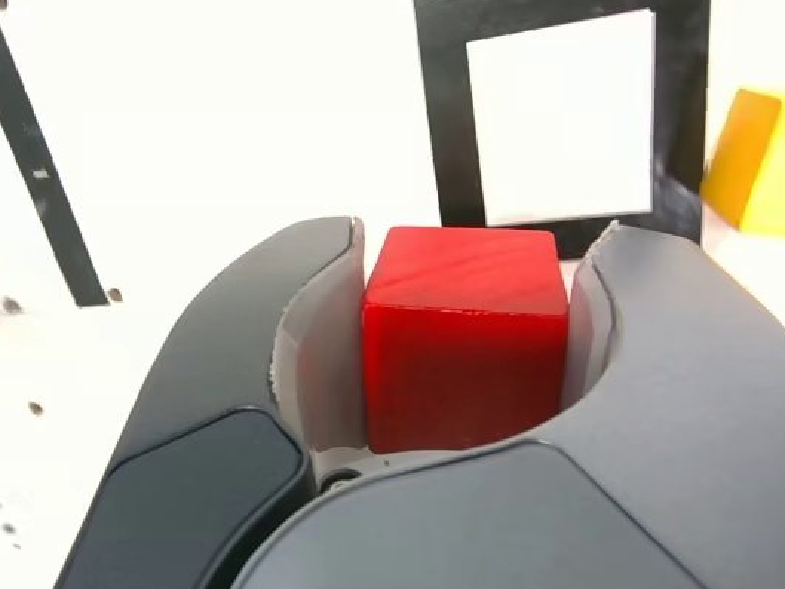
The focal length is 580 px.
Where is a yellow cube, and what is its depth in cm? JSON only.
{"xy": [782, 166], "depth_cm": 16.6}
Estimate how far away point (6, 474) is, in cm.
36.0
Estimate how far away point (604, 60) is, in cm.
20.0
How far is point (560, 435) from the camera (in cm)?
6.3
